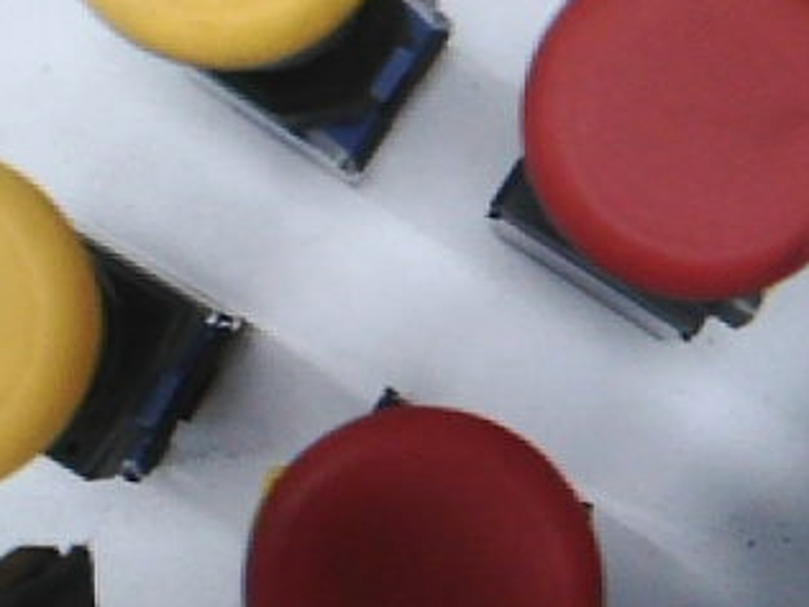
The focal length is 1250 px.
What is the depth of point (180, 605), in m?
0.206
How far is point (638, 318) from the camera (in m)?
0.198
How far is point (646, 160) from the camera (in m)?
0.133
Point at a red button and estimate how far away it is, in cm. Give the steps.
Pixel: (423, 574)
Edge pixels: (247, 589), (600, 589)
Size in the image = 600 − 247 = 353 px
Actual size ≈ 3.7 cm
Distance = focal length × actual size ÷ size in the image = 1250 × 3.7 ÷ 353 = 13.1 cm
